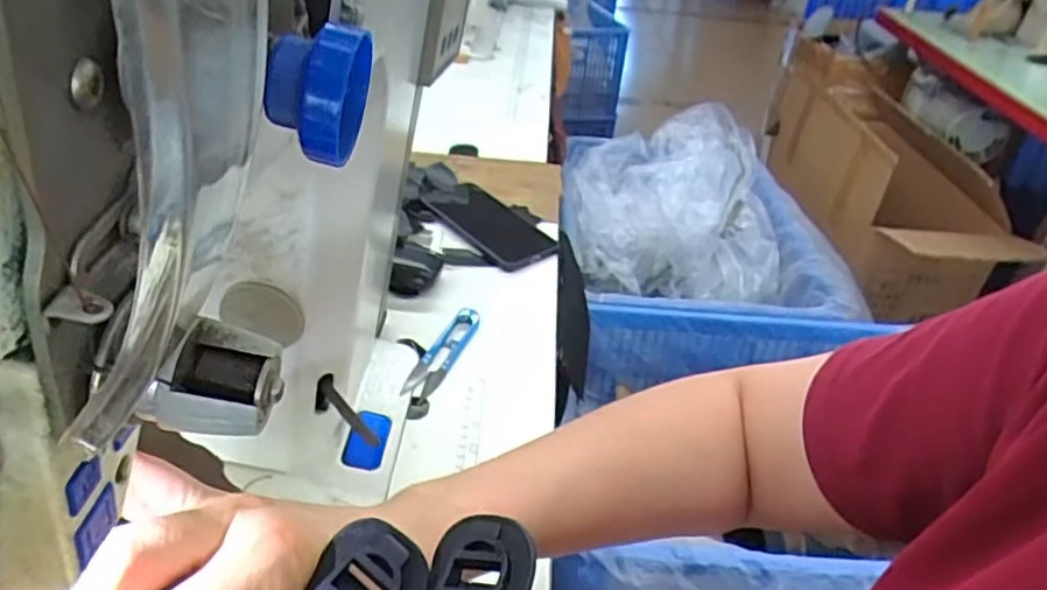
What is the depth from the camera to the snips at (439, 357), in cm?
59.7
